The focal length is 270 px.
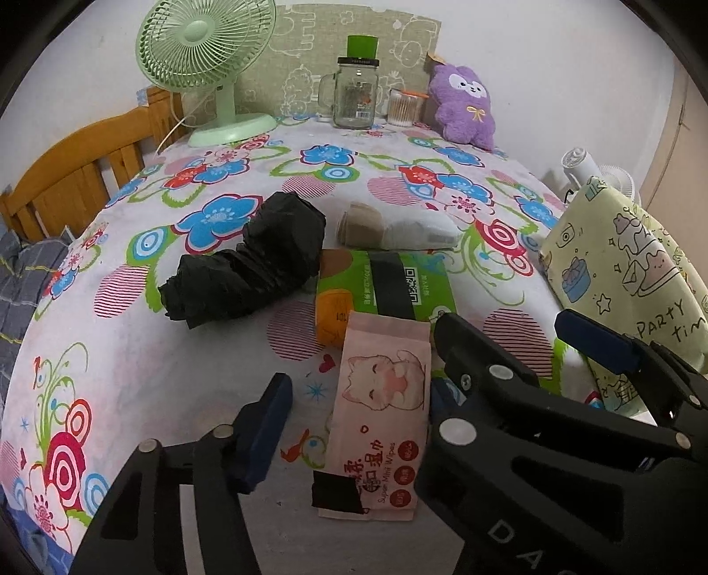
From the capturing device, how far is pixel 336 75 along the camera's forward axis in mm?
336

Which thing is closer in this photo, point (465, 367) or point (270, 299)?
point (465, 367)

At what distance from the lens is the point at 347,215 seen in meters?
0.180

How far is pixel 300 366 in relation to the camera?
132 mm

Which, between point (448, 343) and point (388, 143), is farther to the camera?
point (388, 143)

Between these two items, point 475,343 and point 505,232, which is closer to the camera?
point 475,343

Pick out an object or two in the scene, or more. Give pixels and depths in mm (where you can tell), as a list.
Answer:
- small swab jar (405,108): 430 mm
- white-and-beige soft pack (398,225): 183 mm
- green tissue pack (385,288): 137 mm
- crumpled black bag (248,265): 139 mm
- wooden chair (75,176)
- glass jar (356,92)

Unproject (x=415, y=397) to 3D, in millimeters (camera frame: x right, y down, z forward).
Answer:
(25, 37, 109)

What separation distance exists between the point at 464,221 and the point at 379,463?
0.716 ft

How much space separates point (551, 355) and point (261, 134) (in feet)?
1.628

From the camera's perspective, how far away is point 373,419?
0.339 feet

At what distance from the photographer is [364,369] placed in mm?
113

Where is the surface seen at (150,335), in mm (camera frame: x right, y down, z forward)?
(-127, 16, 132)

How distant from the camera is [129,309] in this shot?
0.141 meters

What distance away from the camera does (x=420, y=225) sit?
18.4cm

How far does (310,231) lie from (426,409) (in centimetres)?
10.9

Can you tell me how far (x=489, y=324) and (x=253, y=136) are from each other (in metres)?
0.448

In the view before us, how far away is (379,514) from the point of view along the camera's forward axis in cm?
8.8
